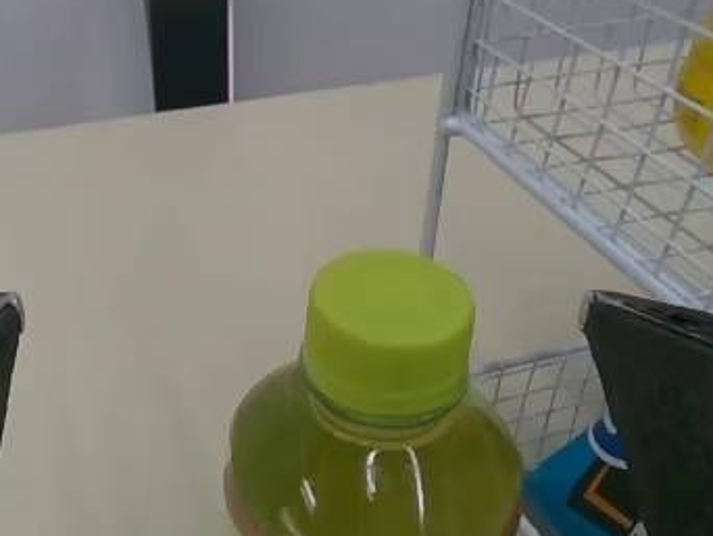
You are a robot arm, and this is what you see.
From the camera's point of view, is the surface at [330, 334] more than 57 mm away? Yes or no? yes
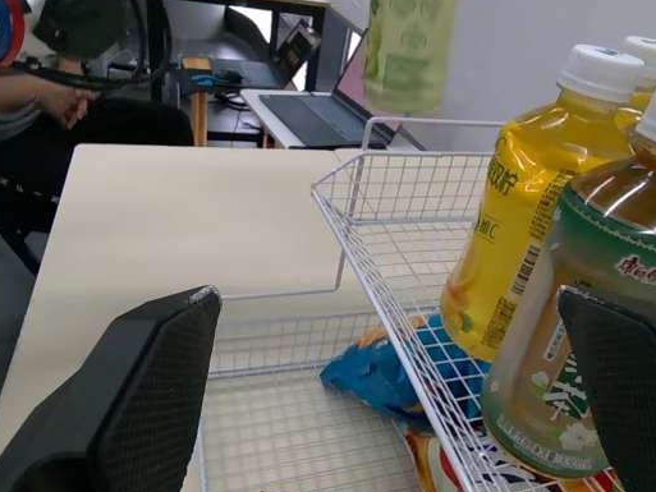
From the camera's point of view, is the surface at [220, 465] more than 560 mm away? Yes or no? no
